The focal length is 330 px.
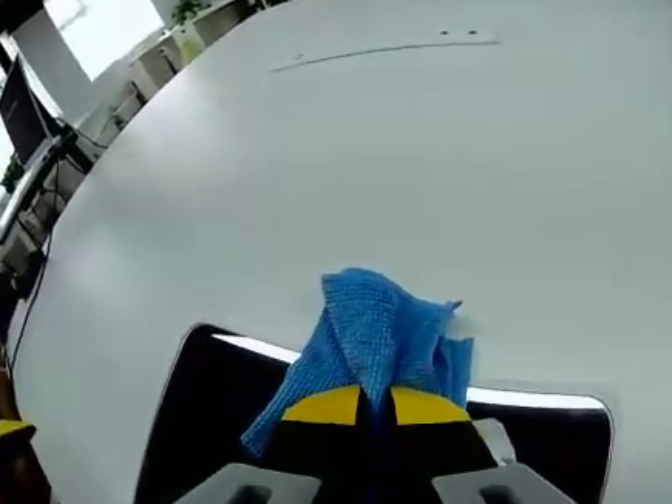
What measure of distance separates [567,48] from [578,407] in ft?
1.165

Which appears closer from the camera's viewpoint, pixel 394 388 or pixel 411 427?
pixel 411 427

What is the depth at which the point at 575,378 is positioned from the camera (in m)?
0.104

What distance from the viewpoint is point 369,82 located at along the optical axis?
0.295 meters

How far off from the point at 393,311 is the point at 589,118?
0.219 meters

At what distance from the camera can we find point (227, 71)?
1.656ft

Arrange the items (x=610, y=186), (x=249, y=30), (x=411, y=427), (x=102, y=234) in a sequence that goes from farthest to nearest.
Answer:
(x=249, y=30) > (x=102, y=234) > (x=610, y=186) > (x=411, y=427)

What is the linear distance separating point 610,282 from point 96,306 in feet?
1.316

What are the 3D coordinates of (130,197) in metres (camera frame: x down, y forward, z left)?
(-0.068, 0.353, 0.265)

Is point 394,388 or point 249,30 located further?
point 249,30

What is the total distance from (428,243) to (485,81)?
0.181m

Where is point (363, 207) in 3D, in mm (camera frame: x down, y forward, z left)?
(-27, 201, -17)

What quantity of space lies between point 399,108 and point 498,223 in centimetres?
14.2

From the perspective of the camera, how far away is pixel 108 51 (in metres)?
2.961

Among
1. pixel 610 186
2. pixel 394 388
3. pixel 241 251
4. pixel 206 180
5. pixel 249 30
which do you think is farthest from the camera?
pixel 249 30

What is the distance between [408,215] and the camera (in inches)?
7.29

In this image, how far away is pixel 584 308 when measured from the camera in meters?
0.119

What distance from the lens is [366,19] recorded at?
1.421ft

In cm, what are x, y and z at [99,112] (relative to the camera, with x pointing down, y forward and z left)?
(-180.8, 318.5, 318.8)

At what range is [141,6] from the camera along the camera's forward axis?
296.7cm

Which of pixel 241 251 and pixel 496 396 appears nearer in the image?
pixel 496 396

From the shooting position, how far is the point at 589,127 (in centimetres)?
17.2

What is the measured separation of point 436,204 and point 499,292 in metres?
0.066
